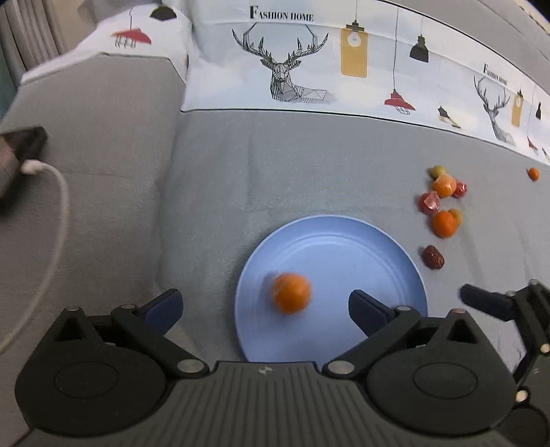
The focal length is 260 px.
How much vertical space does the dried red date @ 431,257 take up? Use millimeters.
15 millimeters
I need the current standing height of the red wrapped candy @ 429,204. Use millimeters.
16 millimeters
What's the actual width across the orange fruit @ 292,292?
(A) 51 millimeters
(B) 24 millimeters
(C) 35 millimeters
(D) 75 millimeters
C
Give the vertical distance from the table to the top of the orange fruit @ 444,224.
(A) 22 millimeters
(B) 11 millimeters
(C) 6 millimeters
A
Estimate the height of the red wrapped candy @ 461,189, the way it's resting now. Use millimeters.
21 millimeters
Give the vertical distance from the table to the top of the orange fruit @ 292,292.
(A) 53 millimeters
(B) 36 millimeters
B
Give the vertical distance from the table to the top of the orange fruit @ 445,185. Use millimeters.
27 millimeters
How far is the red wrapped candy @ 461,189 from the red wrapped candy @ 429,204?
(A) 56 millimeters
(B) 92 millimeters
B
